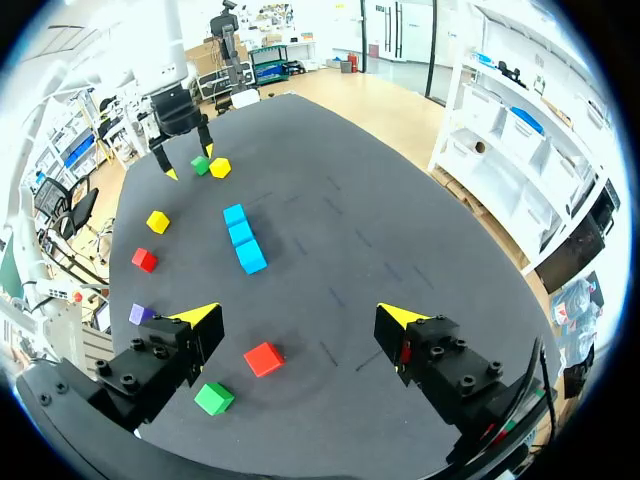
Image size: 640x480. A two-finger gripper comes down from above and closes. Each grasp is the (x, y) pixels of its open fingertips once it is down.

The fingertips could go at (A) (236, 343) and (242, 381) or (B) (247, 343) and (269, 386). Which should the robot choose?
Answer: B

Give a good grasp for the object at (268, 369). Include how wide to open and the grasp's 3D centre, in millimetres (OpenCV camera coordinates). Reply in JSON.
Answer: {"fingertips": [[249, 370], [286, 348]], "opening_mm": 54, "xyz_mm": [-44, 146, 209]}

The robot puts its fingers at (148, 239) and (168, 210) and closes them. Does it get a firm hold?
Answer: Yes

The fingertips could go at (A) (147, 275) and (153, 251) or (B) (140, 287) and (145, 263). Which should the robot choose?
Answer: A

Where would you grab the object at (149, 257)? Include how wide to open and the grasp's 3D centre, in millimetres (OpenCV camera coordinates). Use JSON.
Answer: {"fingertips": [[134, 273], [160, 251]], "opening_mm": 72, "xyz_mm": [-282, 53, 295]}

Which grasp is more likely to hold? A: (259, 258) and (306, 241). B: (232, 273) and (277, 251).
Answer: B

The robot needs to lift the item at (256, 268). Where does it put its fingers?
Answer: [[237, 268], [270, 252]]

